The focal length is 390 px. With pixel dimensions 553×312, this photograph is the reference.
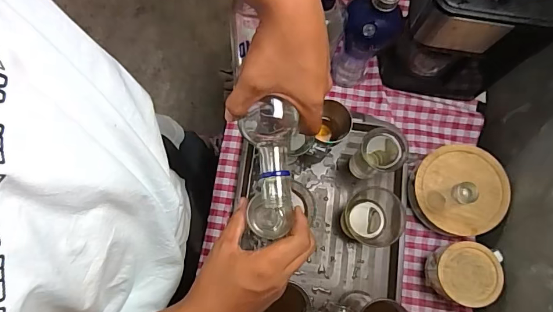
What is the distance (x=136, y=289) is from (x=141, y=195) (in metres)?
0.165

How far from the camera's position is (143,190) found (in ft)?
1.145

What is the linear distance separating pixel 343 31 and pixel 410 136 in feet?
0.874

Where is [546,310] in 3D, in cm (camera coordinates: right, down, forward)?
(36.9, 21.3, 56.8)

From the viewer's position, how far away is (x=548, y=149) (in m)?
0.630

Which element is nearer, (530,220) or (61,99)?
(61,99)

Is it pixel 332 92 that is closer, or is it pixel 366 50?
pixel 366 50

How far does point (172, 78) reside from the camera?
147.7cm

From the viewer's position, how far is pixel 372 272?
27.52 inches

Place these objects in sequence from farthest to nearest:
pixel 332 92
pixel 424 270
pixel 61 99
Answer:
pixel 332 92
pixel 424 270
pixel 61 99

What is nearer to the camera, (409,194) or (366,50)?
(366,50)

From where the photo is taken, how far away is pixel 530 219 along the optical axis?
641mm

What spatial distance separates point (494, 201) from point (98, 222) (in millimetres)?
632

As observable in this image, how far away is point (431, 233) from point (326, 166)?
21.7 centimetres

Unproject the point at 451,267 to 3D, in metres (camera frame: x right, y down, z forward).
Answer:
(0.273, 0.175, 0.638)

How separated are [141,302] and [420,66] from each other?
0.621m

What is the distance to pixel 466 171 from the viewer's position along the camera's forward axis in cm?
70.1

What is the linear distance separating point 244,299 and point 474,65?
1.994 ft

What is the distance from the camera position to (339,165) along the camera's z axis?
2.449 ft

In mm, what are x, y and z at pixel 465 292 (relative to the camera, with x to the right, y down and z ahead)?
(292, 213, 632)

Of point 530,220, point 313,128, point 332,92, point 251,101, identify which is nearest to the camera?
point 251,101

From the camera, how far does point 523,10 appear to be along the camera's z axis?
55.5 centimetres

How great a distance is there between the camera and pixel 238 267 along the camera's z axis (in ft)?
1.155
